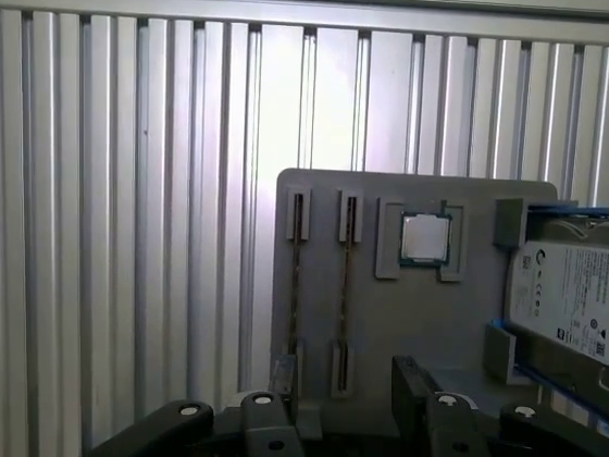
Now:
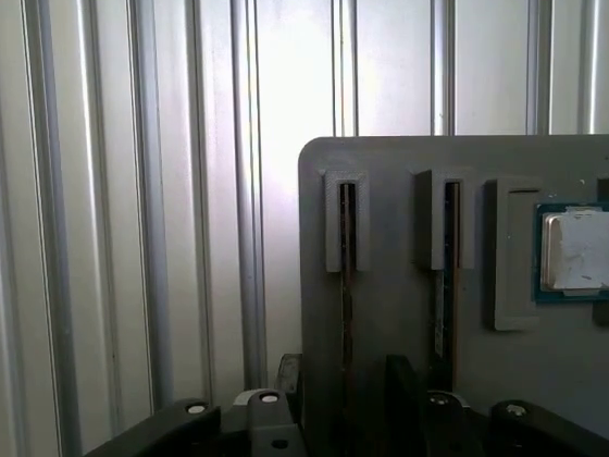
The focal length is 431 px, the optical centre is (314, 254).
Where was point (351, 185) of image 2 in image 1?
[300, 195]
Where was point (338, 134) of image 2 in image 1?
[300, 166]
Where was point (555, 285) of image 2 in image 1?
[409, 255]
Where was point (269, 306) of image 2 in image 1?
[255, 258]
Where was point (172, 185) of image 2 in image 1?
[206, 188]
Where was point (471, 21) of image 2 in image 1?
[376, 108]
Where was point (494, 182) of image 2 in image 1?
[379, 198]
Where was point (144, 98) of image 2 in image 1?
[193, 139]
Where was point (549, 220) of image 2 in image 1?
[407, 220]
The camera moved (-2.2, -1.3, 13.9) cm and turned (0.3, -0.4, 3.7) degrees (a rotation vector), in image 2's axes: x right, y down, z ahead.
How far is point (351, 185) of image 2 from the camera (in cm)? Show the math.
Match in image 1: (300, 195)
Lens distortion: small
Corrected for the turn = (300, 195) rotated by (-0.3, 0.4, -3.7) degrees = (299, 198)
Shift in x = 299 - 351 = -52 px
Pixels from centre = 299 - 314 = -15 px
Depth = (focal length * move right - pixels from centre * move ahead) / shift = (431 * (-2.2) - (-15) * 13.9) / (-52) = (-948.2 - (-208.5)) / (-52) = -739.7 / (-52) = 14.2 cm
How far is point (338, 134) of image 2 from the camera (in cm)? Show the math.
Match in image 1: (300, 166)
Lens distortion: small
Corrected for the turn = (300, 166) rotated by (-0.3, 0.4, -3.7) degrees = (297, 169)
Shift in x = 297 - 338 = -41 px
Pixels from centre = 297 - 314 = -17 px
Depth = (focal length * move right - pixels from centre * move ahead) / shift = (431 * (-2.2) - (-17) * 13.9) / (-41) = (-948.2 - (-236.3)) / (-41) = -711.9 / (-41) = 17.4 cm
